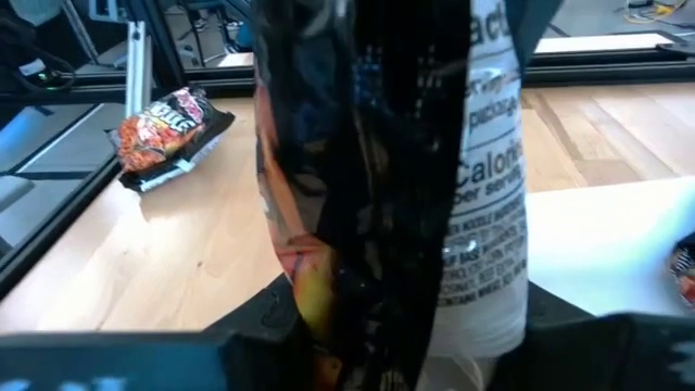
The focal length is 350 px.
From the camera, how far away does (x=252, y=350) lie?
1.53 inches

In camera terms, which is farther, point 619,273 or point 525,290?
point 619,273

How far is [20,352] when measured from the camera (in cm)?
3.7

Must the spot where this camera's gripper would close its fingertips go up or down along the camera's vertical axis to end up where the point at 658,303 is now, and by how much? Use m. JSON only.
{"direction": "down", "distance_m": 0.049}

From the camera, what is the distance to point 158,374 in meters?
0.038

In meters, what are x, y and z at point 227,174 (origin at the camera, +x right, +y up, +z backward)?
(-0.120, 0.020, -0.360)

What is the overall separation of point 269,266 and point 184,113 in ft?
0.652

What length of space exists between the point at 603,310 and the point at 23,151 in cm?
265.8

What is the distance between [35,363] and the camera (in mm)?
37

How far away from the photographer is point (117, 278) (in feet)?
0.878

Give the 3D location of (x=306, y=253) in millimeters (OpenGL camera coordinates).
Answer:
(-7, -11, -67)

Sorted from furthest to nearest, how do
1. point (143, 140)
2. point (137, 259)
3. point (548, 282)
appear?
point (143, 140), point (137, 259), point (548, 282)

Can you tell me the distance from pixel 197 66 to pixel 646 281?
0.584 metres

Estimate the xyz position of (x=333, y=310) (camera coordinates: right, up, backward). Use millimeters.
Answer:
(-2, -22, -68)

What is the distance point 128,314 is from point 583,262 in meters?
0.307

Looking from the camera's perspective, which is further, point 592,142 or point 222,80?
point 222,80

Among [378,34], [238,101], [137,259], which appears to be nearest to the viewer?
[378,34]

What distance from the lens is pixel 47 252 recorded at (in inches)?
11.60

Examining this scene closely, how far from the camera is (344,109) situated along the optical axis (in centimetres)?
5.5

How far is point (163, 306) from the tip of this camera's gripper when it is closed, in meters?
0.203

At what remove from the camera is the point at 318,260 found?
0.216 ft

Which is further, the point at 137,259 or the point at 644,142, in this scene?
the point at 644,142

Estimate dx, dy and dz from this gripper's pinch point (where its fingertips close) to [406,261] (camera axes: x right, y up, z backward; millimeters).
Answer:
(0, 7, 47)

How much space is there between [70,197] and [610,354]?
0.424 meters

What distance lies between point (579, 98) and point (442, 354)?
0.473 meters

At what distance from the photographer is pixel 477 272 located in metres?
0.061

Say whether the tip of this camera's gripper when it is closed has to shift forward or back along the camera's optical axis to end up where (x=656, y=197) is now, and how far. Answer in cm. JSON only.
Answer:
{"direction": "forward", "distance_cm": 8.6}
